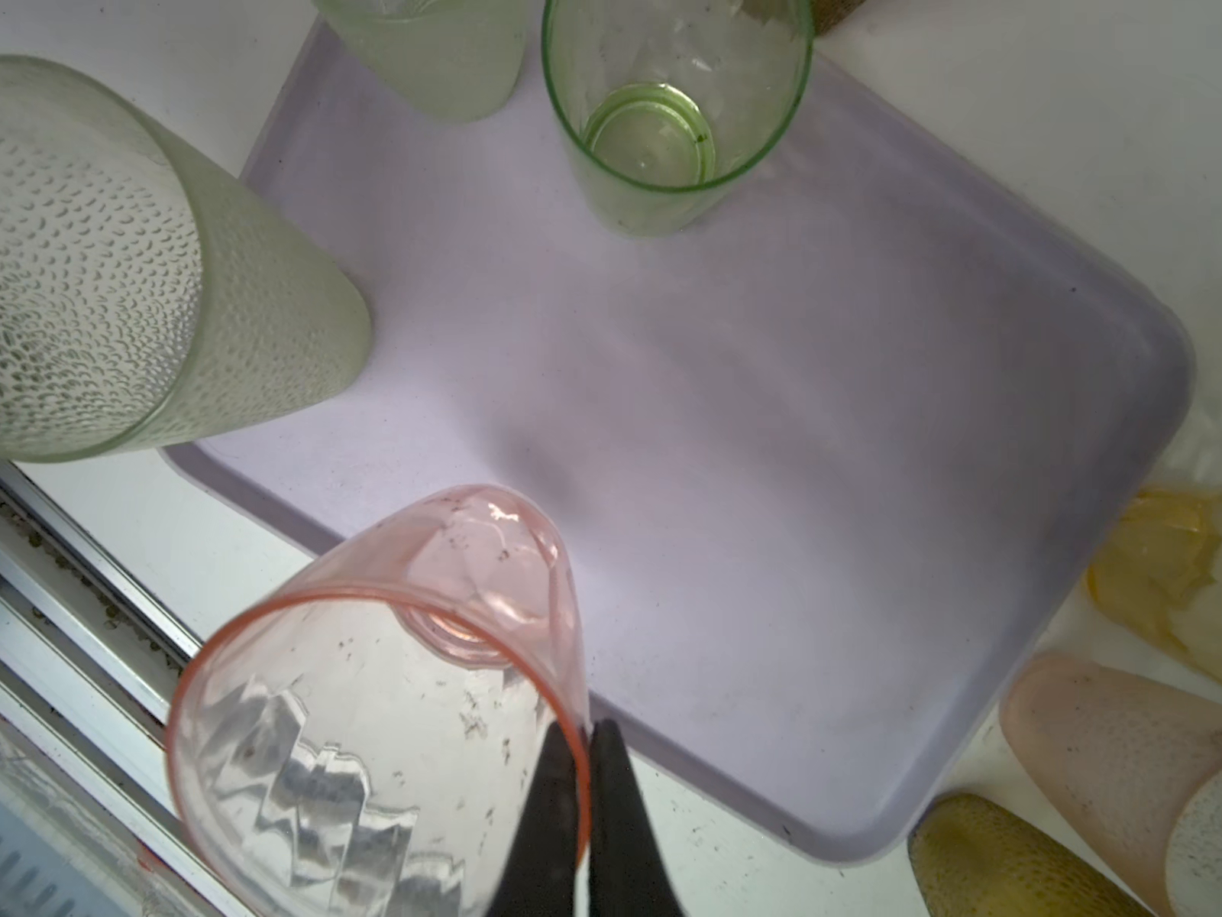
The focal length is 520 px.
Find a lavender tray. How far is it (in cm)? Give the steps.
Position in the image: (805, 380)
Edges: (267, 124), (1058, 604)
Size in the image = √((1058 - 267)² + (604 - 124)²) = 925 px
Real size ≈ 38.9 cm
Depth = focal length · real size / size in the image = 520 · 38.9 / 925 = 21.9 cm
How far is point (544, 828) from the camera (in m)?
0.068
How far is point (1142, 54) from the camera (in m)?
0.214
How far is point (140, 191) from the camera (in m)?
0.107
